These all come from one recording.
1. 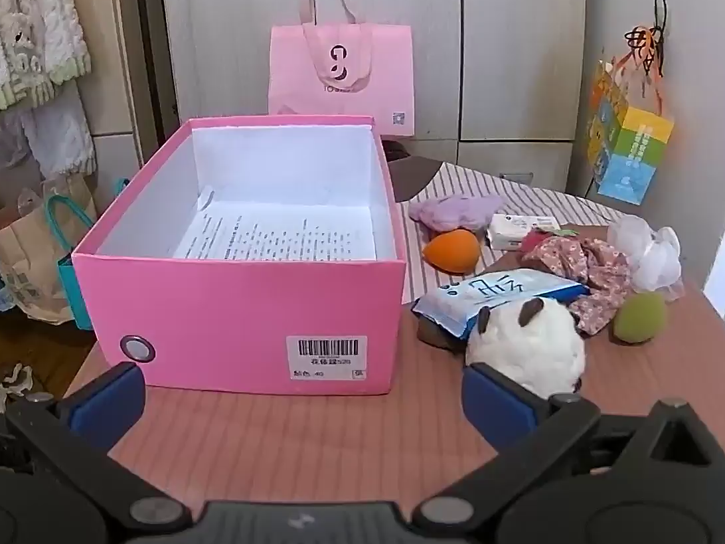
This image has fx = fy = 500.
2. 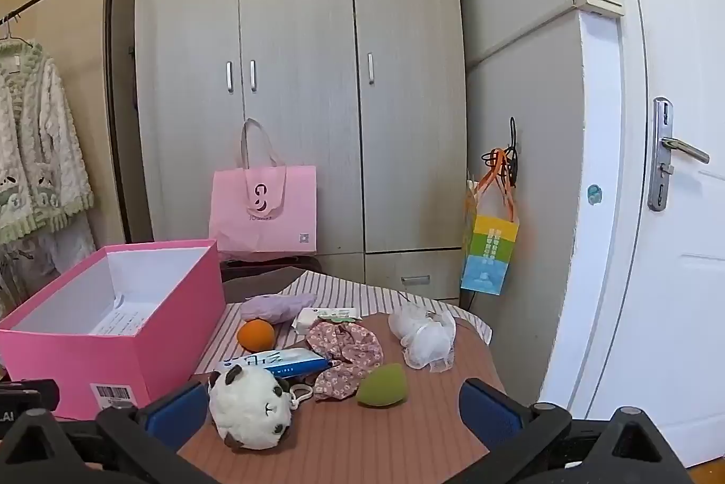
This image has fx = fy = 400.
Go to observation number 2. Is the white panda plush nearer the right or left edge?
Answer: left
